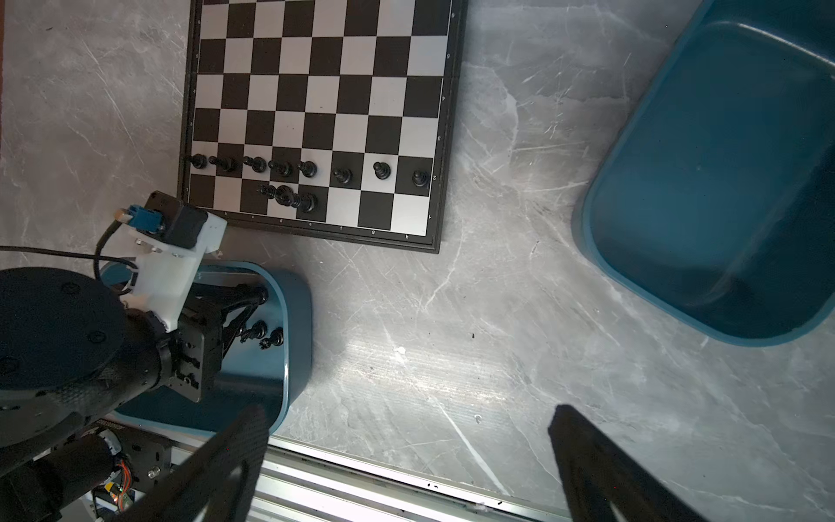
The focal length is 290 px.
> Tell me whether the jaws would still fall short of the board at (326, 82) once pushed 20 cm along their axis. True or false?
true
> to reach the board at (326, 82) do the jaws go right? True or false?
false
